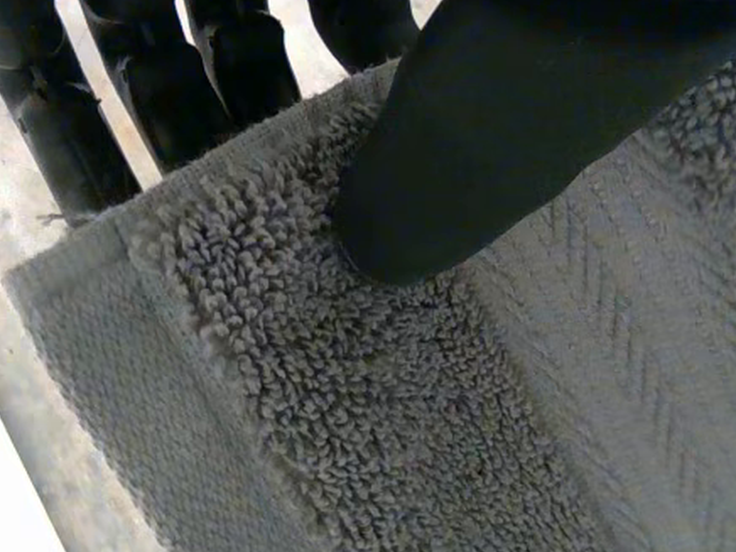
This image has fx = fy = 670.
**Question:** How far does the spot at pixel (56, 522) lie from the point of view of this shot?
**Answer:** 0.647 m

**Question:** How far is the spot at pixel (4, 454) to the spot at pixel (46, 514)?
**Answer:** 0.074 m

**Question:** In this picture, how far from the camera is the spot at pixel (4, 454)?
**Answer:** 0.633 m

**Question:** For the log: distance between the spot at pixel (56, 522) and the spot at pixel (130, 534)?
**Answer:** 0.077 m

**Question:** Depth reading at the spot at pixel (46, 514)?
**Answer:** 0.646 m

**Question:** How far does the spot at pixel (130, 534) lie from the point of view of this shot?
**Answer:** 0.649 m

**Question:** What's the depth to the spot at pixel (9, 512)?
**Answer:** 0.599 m

